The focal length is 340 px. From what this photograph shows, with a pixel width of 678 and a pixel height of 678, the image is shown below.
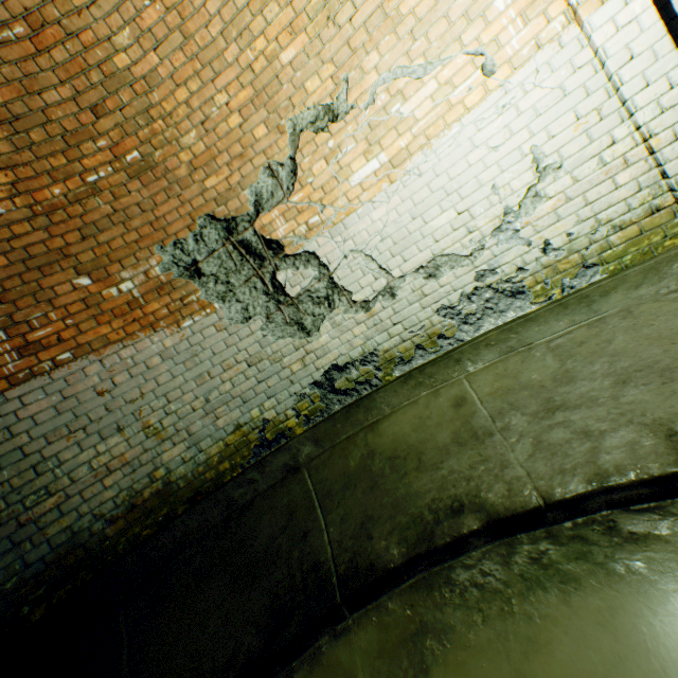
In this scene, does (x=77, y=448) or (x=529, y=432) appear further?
(x=77, y=448)

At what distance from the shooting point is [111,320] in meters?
3.13

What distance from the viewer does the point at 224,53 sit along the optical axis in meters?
2.81

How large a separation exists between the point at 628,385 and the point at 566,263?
106cm

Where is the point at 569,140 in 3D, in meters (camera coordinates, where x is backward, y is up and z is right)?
(-2.45, 1.43, 1.66)

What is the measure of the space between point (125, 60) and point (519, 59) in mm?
3016

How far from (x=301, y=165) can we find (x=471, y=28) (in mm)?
1623

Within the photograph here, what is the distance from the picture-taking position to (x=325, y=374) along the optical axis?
3422 millimetres

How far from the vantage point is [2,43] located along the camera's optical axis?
7.87 ft

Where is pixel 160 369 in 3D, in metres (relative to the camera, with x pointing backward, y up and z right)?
(-3.22, -0.29, -1.70)

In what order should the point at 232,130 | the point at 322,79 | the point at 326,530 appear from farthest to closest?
the point at 232,130, the point at 322,79, the point at 326,530

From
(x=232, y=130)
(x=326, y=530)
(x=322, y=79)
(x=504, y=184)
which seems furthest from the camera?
(x=232, y=130)

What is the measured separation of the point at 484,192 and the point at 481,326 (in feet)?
3.71

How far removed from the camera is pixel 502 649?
134 cm

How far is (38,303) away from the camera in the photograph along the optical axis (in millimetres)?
2924

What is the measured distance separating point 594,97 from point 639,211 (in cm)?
83

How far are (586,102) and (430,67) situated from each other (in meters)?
1.15

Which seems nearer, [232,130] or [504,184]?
[504,184]

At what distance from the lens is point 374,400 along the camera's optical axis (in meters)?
3.28

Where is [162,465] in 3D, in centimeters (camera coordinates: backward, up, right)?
(-309, -116, -161)

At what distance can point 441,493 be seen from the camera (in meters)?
2.23

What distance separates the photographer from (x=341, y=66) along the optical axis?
9.25ft

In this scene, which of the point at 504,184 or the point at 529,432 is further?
the point at 504,184
